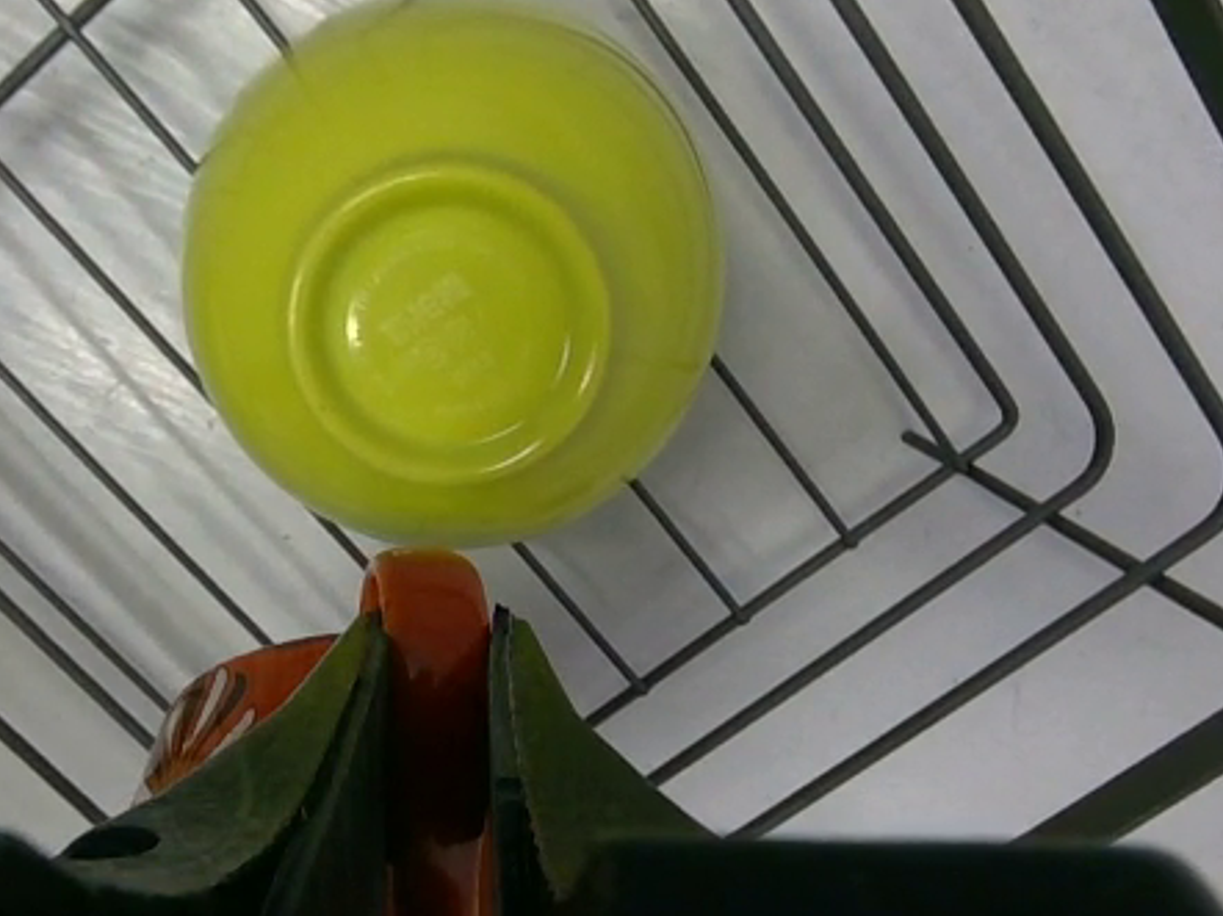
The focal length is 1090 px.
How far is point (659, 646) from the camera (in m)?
0.285
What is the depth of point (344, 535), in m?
0.272
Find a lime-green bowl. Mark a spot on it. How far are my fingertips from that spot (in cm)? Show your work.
Where the fingertips would meet: at (442, 641), depth ≈ 14.9 cm
Lime-green bowl: at (455, 250), depth ≈ 17.0 cm
Ahead = object depth - fingertip depth = 17.0 - 14.9 = 2.1 cm
Right of the fingertips ≈ 0.1 cm
Down from the fingertips ≈ -5.8 cm
Distance = sqrt(ahead^2 + right^2 + down^2) = sqrt(2.1^2 + 0.1^2 + (-5.8)^2) = 6.2 cm
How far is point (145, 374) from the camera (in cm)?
25.9
